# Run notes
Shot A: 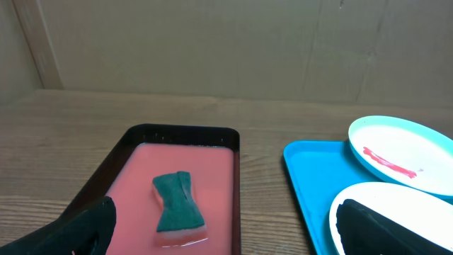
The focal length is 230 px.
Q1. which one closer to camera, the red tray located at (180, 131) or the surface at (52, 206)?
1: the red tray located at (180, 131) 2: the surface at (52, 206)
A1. 2

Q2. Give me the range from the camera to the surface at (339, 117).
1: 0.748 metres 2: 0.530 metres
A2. 2

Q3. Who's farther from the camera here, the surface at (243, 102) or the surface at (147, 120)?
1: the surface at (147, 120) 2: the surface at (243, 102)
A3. 2

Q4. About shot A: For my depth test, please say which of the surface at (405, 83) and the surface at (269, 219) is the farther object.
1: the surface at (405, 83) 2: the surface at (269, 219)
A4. 1

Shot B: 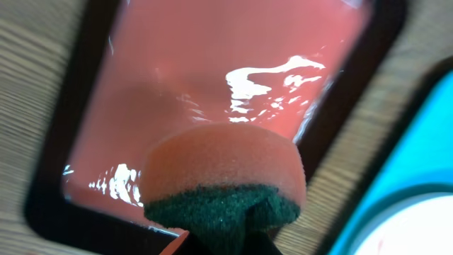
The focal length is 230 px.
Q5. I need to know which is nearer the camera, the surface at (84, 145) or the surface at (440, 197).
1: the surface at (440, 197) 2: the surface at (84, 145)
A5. 2

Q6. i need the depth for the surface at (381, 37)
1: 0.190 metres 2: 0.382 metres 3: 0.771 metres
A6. 1

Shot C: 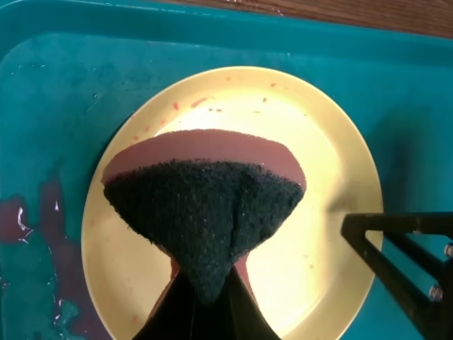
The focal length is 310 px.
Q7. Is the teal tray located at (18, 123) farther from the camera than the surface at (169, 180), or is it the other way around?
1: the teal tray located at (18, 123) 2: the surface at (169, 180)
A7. 1

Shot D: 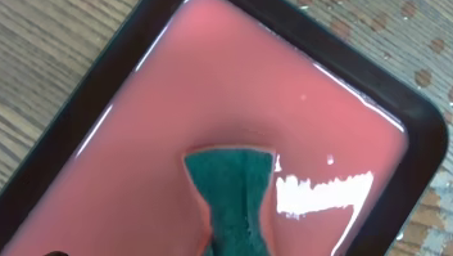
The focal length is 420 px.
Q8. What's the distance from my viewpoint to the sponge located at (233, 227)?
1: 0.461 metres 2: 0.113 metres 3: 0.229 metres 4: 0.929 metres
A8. 3

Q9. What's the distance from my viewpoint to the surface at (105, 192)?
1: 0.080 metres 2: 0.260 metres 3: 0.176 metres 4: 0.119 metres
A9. 2

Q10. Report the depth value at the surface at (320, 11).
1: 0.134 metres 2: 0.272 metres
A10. 2

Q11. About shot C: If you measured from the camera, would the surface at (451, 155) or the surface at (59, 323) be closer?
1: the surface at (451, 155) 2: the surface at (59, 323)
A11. 2

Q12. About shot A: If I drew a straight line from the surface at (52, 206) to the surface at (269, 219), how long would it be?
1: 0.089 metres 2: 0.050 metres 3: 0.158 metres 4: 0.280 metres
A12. 4

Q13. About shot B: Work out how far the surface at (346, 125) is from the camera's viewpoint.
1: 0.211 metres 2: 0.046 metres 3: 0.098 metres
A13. 1

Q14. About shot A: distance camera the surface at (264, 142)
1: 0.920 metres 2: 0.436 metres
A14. 2

